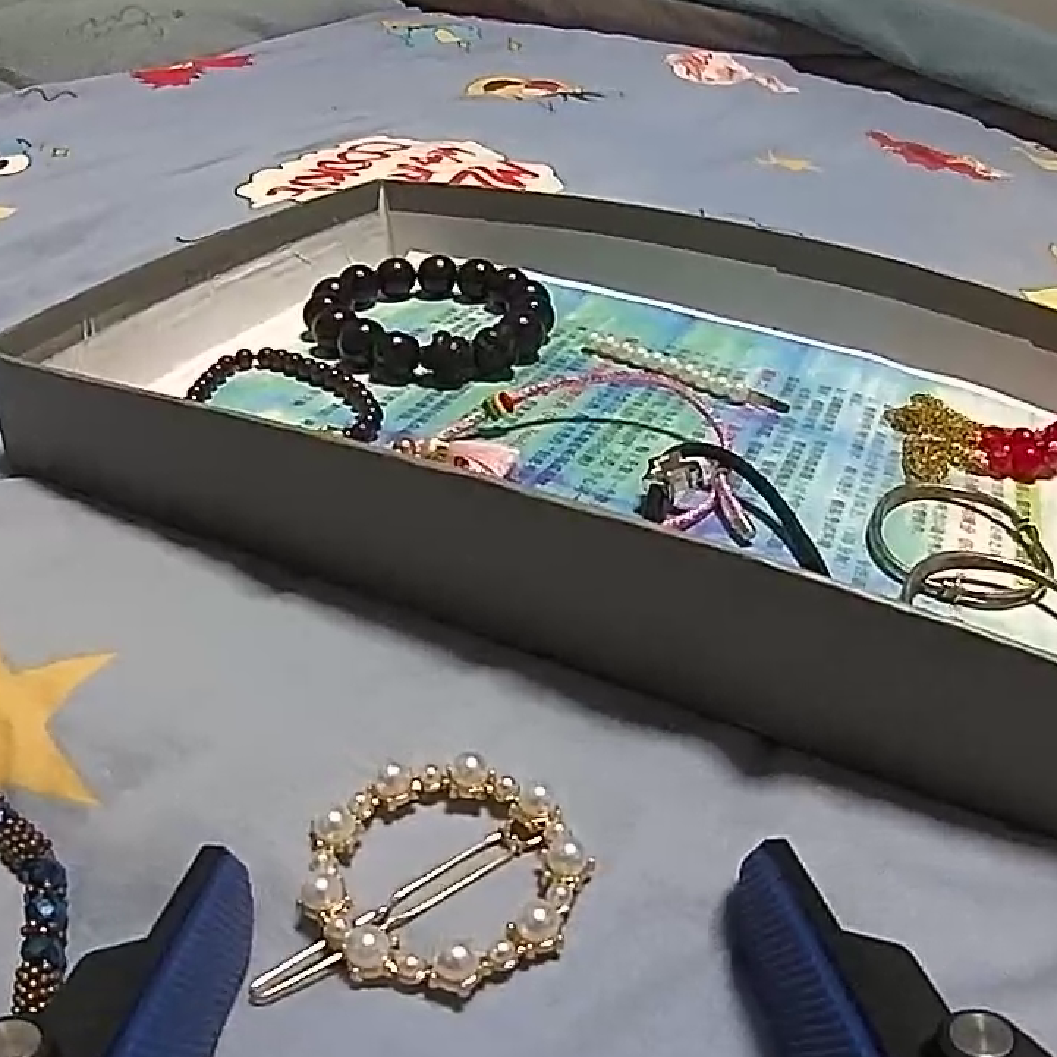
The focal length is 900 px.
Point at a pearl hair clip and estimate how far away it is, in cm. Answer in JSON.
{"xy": [362, 944], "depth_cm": 11.5}
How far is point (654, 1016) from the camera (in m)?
0.106
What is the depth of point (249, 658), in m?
0.159
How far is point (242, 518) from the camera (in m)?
0.176
